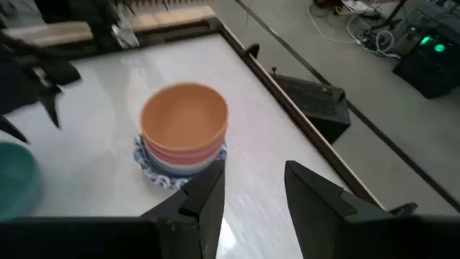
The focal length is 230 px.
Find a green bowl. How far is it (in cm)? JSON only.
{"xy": [19, 172], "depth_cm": 42.2}
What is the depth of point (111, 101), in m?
0.579
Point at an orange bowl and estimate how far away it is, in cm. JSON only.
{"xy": [184, 115], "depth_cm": 44.6}
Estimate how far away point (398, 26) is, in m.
2.557
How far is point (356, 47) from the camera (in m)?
2.657
